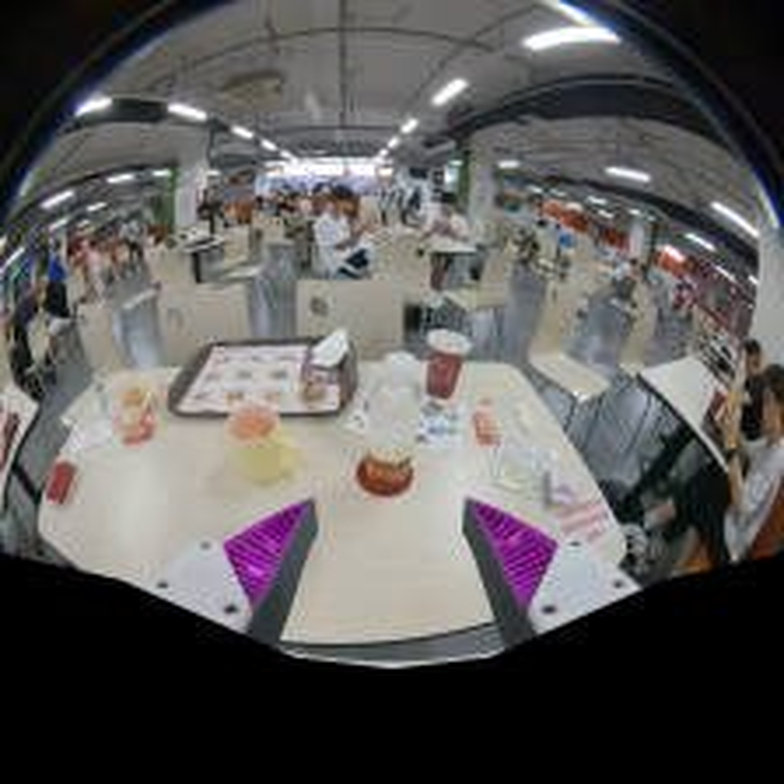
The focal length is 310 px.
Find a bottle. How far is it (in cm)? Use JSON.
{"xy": [397, 411], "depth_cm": 36.2}
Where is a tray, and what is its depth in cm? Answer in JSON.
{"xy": [348, 372], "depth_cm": 65.0}
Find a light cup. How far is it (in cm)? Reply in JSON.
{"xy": [260, 449], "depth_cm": 39.7}
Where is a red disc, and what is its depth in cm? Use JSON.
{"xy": [362, 477], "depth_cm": 46.3}
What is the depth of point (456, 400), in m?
0.651
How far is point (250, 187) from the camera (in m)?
5.783
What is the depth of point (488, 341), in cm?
276.9
